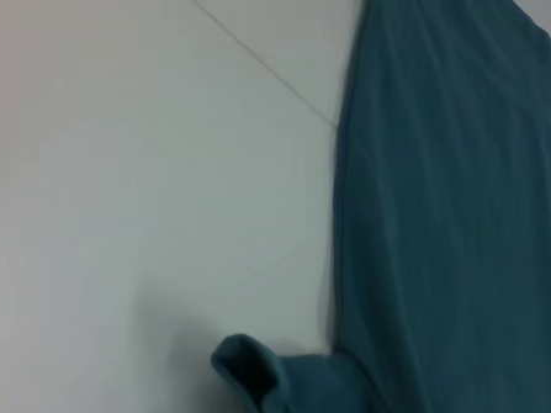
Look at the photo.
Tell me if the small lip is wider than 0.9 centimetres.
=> yes
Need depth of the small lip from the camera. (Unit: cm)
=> 24.0 centimetres
